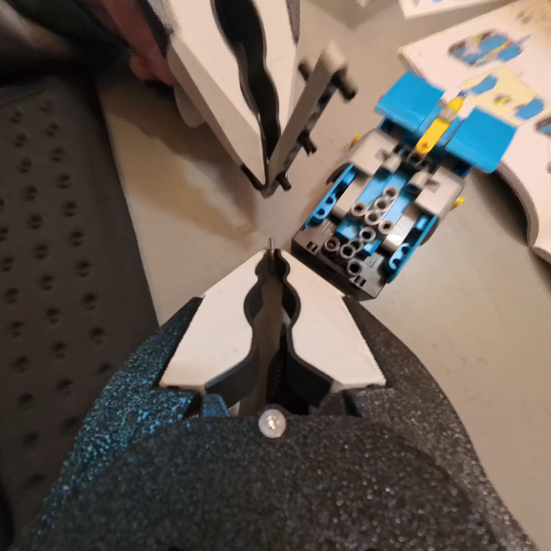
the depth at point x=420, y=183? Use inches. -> 4.6 inches from the camera.
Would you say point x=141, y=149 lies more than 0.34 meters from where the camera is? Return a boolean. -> False
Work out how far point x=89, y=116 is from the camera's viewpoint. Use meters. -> Somewhere near 0.175 meters.
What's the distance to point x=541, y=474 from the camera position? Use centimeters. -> Somewhere near 13.3 centimeters.
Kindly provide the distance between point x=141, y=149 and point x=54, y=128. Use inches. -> roughly 2.1 inches
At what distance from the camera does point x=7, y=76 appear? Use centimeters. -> The camera is 17.4 centimeters from point x=7, y=76.
